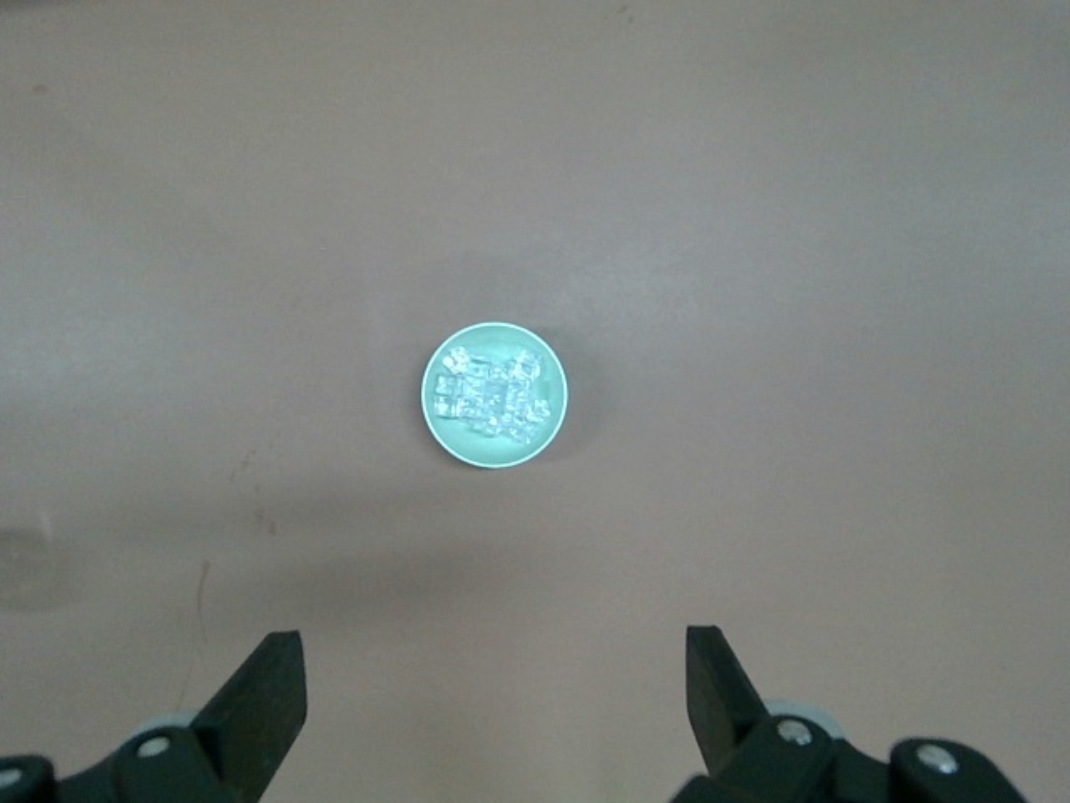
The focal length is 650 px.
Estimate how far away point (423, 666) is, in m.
0.66
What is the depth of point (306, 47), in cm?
62.0
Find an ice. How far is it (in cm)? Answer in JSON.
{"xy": [490, 392], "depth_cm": 62.5}
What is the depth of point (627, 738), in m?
0.68
